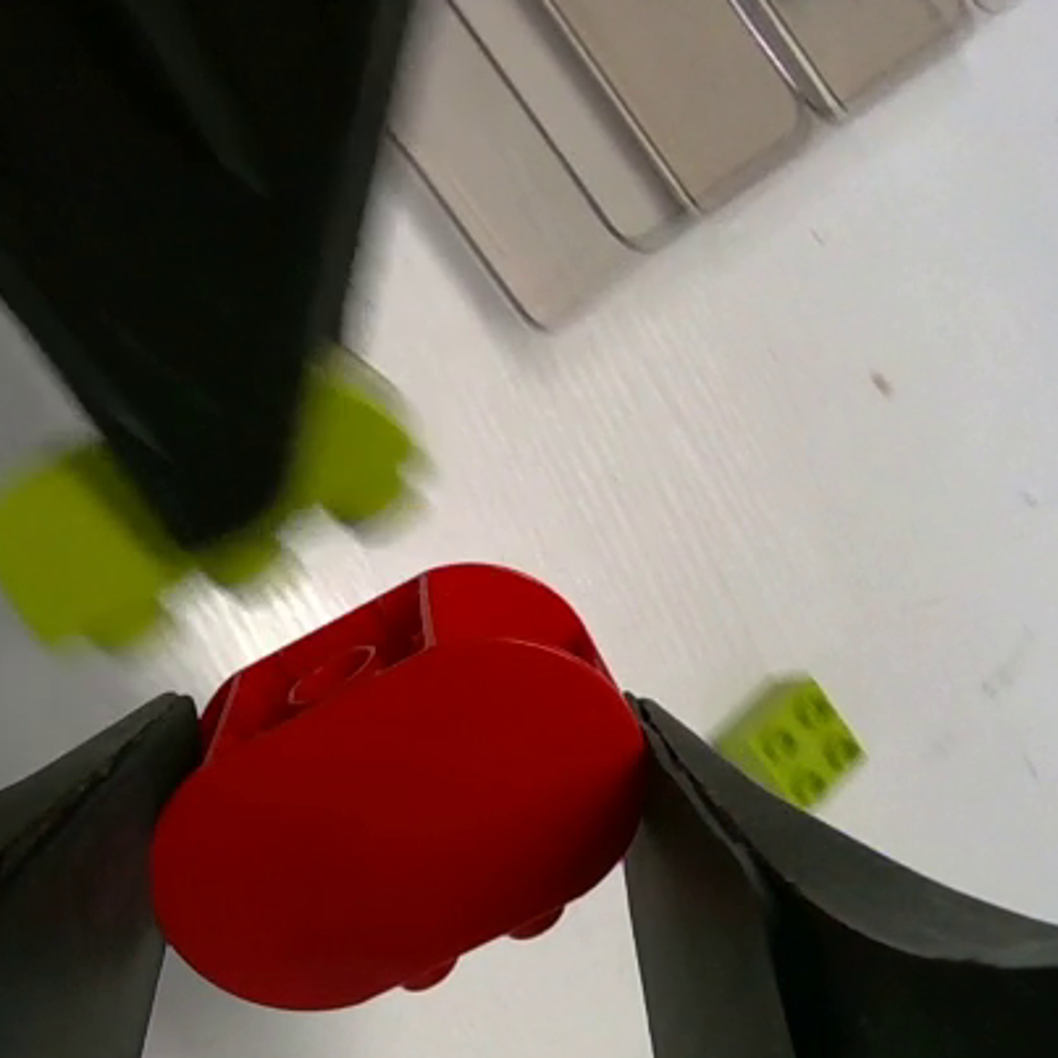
> how far is it the rounded red lego at (416, 783) to the yellow-green lego at (791, 739)
Approximately 0.212 m.
> Judging by the image, how wide do you think the rounded red lego at (416, 783) is?
Approximately 0.062 m.
> Please report the distance between the lens and the yellow-green lego at (791, 739).
Approximately 0.304 m.
